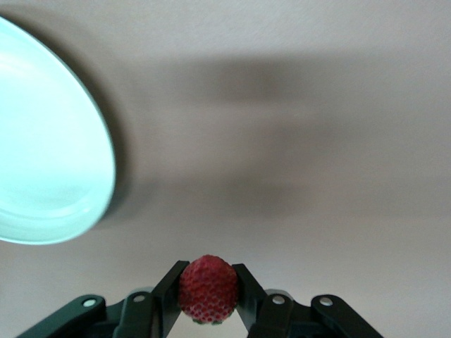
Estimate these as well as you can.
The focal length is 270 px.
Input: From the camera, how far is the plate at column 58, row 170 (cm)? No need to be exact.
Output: Close to 24 cm.
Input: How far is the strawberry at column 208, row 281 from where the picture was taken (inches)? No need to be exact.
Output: 5 in or so.
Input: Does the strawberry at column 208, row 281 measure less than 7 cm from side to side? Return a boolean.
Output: true
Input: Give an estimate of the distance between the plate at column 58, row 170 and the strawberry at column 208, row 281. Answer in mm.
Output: Roughly 188 mm.
